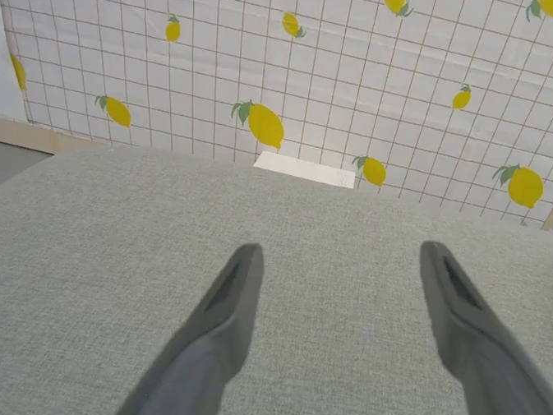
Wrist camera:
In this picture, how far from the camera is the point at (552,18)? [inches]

It's roughly 26.6 inches from the lens.

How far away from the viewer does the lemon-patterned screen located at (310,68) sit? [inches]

That's 32.4 inches.

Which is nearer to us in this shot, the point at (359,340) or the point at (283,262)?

the point at (359,340)

